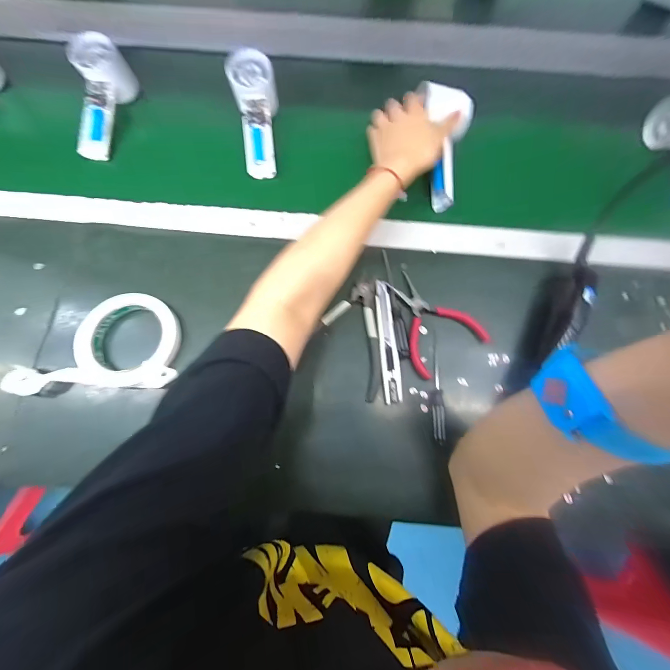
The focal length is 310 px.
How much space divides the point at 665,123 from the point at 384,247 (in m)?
0.421

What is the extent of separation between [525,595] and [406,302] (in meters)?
0.277

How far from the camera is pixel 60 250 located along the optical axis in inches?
15.02

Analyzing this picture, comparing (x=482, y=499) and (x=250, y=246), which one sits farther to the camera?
(x=250, y=246)

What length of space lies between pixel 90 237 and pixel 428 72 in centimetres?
75.5

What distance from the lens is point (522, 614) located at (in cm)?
23.3

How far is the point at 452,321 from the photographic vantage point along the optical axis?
36.0cm

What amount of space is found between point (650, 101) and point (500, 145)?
0.212 meters

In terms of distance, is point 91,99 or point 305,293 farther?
point 91,99

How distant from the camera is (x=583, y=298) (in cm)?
32.6

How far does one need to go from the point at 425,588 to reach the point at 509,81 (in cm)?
83.9

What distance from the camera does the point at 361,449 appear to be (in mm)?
360

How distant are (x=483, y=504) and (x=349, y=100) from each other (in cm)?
93.8

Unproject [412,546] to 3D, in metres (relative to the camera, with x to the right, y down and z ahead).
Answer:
(0.118, 0.321, 0.464)

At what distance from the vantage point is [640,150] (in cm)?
42.7

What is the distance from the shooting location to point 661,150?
42.2cm

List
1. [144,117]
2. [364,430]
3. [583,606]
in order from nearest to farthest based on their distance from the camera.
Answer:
1. [583,606]
2. [364,430]
3. [144,117]

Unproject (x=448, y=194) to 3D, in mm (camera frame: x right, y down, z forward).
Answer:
(143, -177, 385)

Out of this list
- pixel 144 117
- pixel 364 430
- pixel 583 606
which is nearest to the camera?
pixel 583 606

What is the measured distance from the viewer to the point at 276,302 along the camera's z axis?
24.1cm

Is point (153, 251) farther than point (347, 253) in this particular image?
Yes

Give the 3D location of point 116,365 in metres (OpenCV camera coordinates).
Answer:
(-0.254, 0.035, 0.355)

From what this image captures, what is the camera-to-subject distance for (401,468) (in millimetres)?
344
